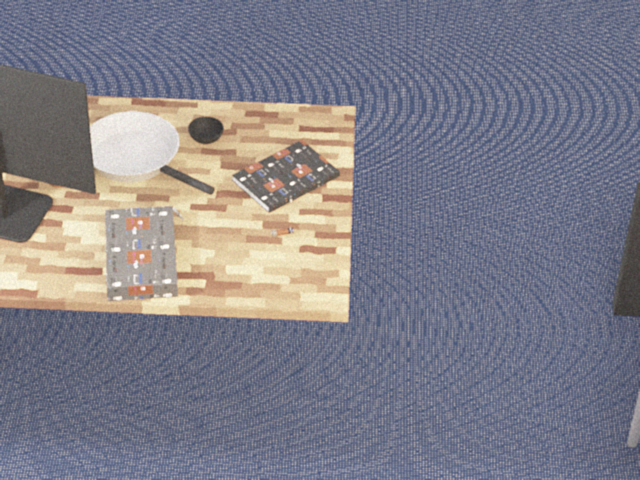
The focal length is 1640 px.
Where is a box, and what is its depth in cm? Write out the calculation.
Position in the image: (140, 253)
Endpoints: (106, 255), (175, 251)
Span in pixels = √((175 − 106)² + (255 − 251)²) = 69 px
Actual span ≈ 15.7 cm
Depth = focal length × actual span ÷ span in pixels = 1640 × 15.7 ÷ 69 = 373.2 cm
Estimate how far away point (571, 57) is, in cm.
581.6
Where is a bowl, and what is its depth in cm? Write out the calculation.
Position in the image: (205, 129)
Endpoints: (188, 130), (223, 130)
Span in pixels = 223 − 188 = 35 px
Actual span ≈ 8.8 cm
Depth = focal length × actual span ÷ span in pixels = 1640 × 8.8 ÷ 35 = 412.3 cm
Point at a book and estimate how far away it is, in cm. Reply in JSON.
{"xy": [285, 176], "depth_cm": 399.2}
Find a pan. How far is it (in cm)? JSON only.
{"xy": [137, 149], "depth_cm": 407.2}
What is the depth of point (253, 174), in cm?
399.4
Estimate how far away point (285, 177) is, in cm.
398.9
